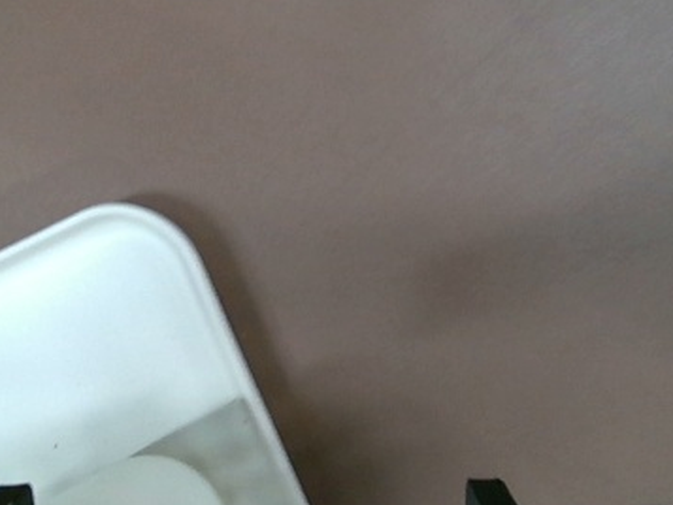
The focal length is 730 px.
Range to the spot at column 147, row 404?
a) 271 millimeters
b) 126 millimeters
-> a
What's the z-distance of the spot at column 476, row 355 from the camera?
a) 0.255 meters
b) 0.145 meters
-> a
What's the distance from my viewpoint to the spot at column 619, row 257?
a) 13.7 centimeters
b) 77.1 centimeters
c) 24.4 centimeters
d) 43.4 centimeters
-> c
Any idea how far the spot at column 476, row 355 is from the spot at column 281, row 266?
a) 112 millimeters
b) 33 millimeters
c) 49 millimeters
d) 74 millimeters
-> d
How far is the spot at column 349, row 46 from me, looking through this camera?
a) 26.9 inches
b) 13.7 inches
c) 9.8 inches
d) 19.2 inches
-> c
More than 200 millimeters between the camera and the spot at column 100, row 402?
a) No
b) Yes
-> b
